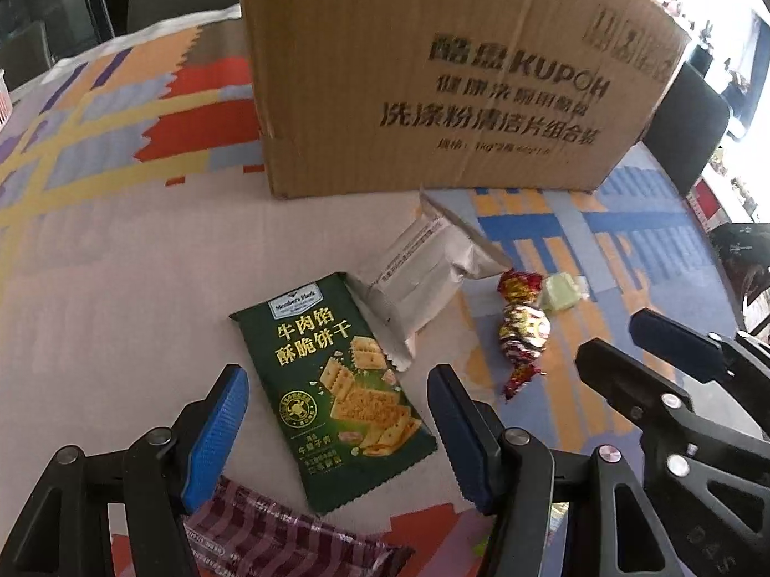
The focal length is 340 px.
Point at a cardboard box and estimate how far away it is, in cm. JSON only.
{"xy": [423, 45], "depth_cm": 10.2}
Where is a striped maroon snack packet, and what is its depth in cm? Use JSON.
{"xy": [330, 575], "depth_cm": 9.0}
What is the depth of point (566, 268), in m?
0.164
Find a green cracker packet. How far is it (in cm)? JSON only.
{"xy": [348, 423], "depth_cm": 11.5}
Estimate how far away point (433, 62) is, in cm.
10.9
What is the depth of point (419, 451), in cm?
11.6
